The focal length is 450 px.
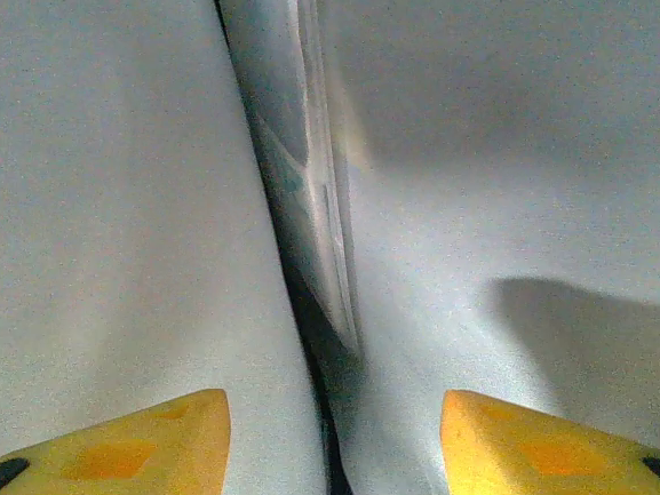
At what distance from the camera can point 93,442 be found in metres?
0.070

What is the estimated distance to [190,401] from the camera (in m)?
0.083

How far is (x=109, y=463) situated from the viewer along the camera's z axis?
7.2 cm

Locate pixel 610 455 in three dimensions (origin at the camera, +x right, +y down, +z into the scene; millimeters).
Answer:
(41, 31, 65)

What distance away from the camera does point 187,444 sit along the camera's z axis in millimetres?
69

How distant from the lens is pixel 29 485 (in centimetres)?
5.9

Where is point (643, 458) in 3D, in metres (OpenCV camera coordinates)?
(0.045, 0.030, 0.064)

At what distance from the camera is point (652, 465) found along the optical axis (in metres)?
0.062

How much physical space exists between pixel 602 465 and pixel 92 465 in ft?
0.248

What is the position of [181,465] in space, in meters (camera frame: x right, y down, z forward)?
(-0.022, 0.032, 0.066)

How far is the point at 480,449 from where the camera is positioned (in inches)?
2.84

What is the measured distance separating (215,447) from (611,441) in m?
0.067

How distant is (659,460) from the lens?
64 millimetres

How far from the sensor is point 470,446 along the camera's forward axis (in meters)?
0.077

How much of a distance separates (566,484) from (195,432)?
5.5 cm
